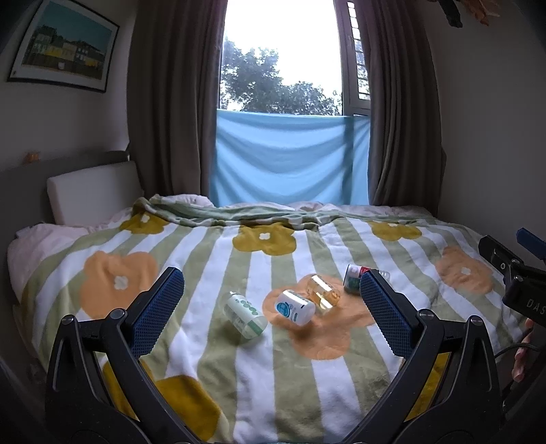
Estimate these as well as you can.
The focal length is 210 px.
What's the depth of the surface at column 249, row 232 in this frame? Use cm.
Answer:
approximately 82.7 cm
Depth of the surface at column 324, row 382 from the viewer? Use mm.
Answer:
approximately 278 mm
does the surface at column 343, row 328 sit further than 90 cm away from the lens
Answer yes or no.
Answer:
no
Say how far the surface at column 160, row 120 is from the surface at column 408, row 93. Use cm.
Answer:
approximately 147.2 cm
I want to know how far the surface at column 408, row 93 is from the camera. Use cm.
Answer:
approximately 95.8 cm
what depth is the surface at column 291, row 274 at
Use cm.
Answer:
approximately 62.4 cm
